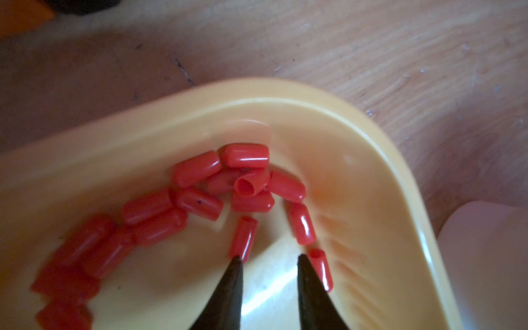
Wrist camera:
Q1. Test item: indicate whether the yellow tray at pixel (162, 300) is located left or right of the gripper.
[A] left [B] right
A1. [A]

